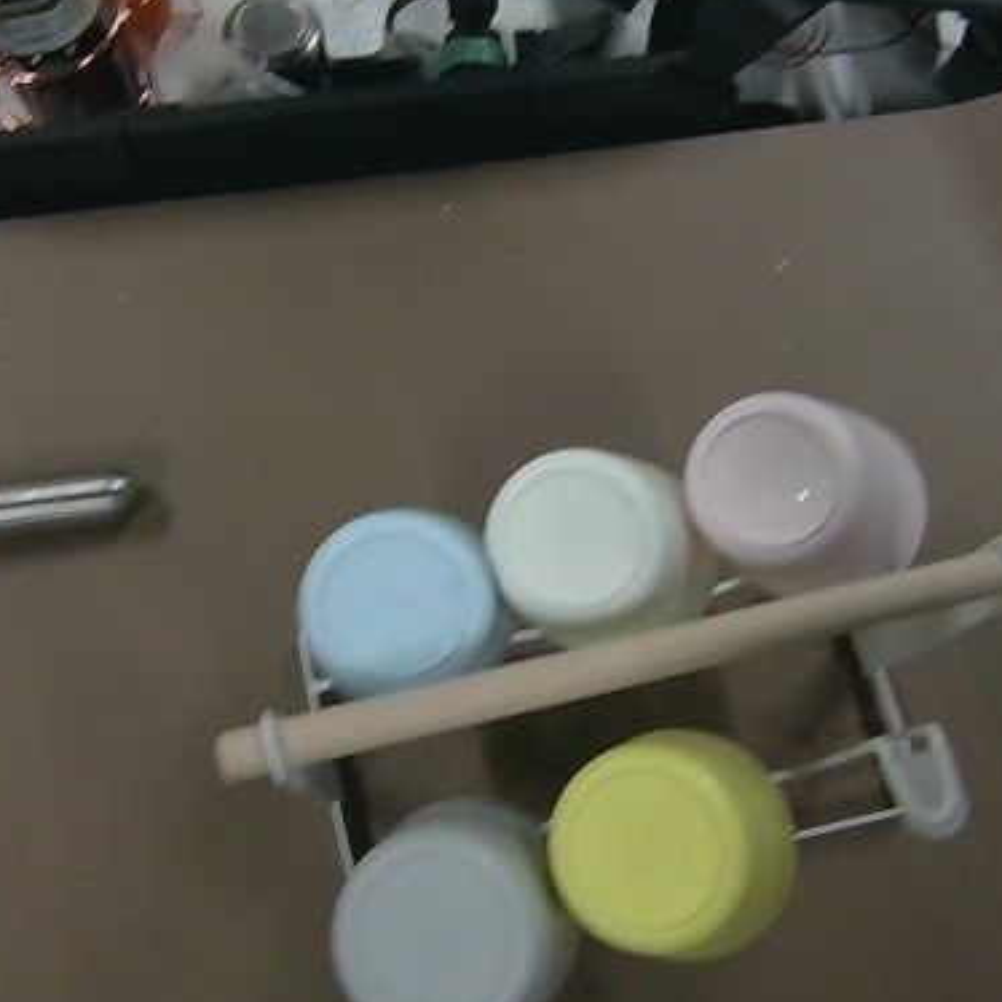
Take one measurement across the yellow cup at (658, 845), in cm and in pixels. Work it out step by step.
True size ≈ 7.8 cm
Edges: (550, 845), (794, 845)
Apparent size = 794 - 550 = 244 px
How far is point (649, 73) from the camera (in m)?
0.645
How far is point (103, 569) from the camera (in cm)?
54.6
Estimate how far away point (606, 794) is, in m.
0.365
